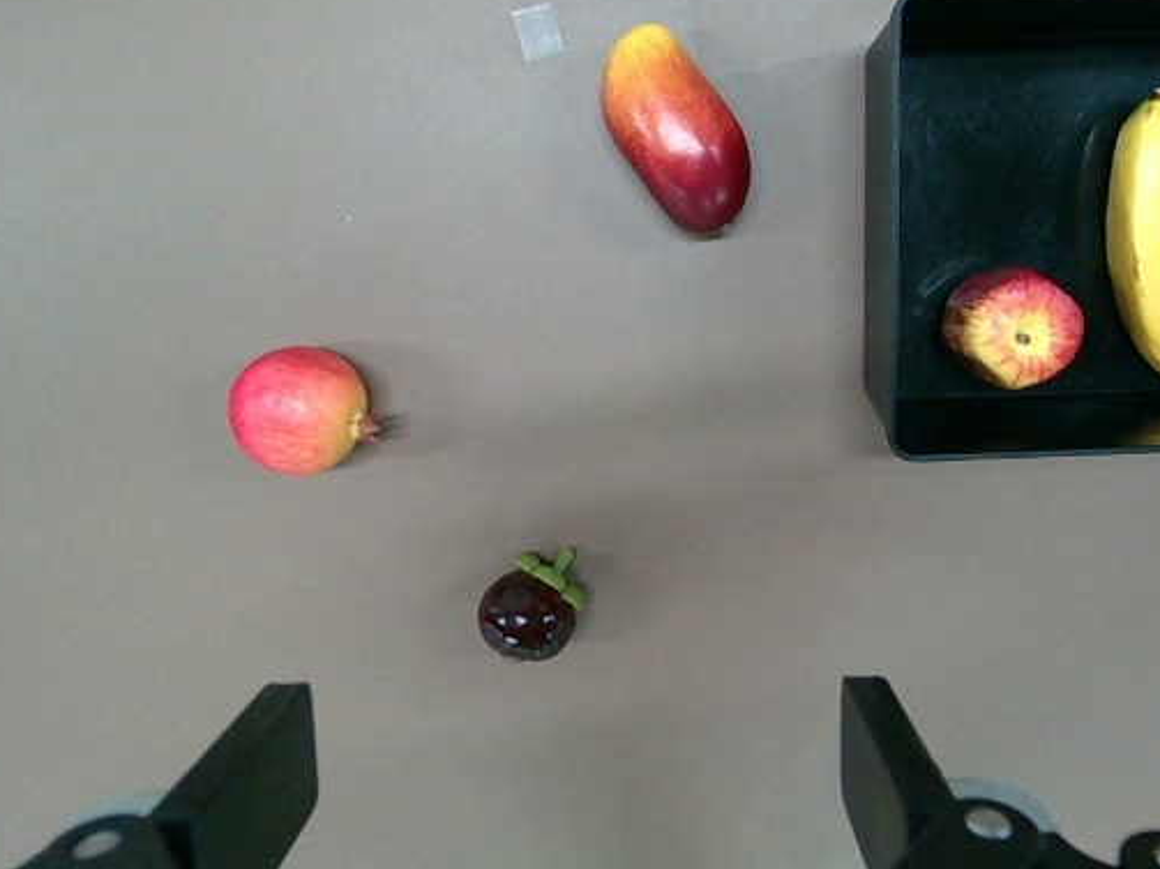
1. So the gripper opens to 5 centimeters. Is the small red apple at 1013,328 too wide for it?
yes
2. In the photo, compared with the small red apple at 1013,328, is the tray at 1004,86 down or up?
up
